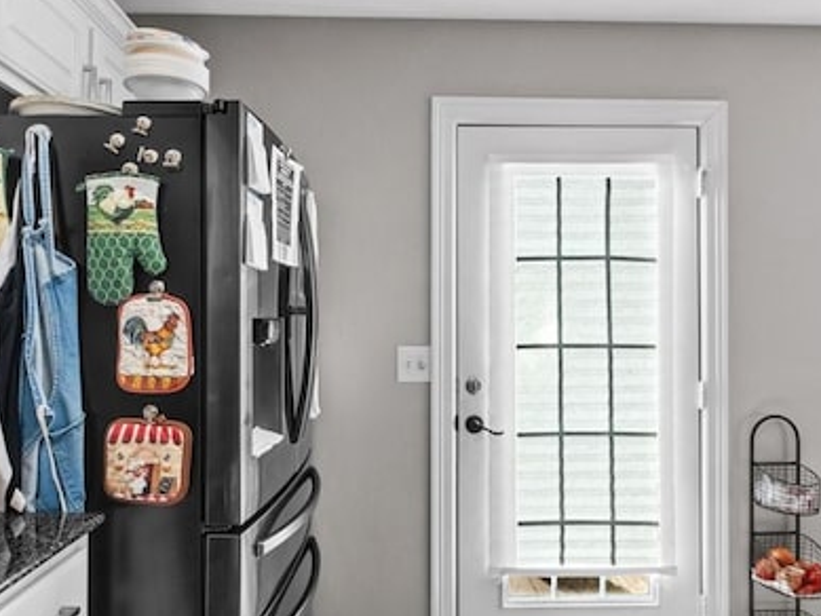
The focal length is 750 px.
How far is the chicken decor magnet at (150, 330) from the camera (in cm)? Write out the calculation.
Edges: (156, 279), (156, 395)
True span ≈ 25.1 cm
Span in pixels = 395 − 279 = 116 px
Distance = focal length × true span ÷ span in pixels = 750 × 25.1 ÷ 116 = 162.3 cm
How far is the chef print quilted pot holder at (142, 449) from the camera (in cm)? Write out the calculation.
Edges: (148, 404), (147, 504)
True span ≈ 21.6 cm
Span in pixels = √((148 − 147)² + (504 − 404)²) = 100 px
Distance = focal length × true span ÷ span in pixels = 750 × 21.6 ÷ 100 = 162.0 cm
